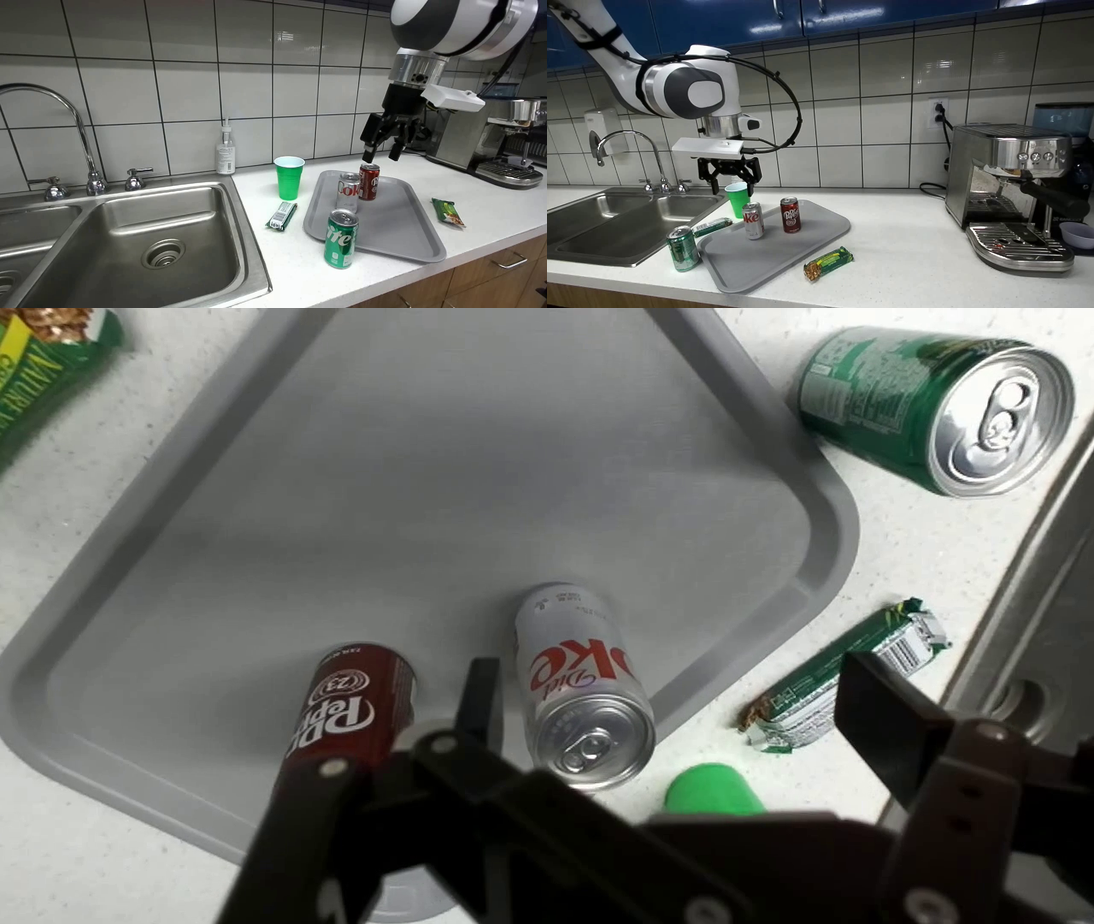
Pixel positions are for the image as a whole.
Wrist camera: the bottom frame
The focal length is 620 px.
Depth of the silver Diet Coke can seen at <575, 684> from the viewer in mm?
262 mm.
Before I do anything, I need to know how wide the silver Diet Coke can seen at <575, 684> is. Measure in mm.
53 mm.
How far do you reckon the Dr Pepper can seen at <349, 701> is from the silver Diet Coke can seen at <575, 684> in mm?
111 mm.
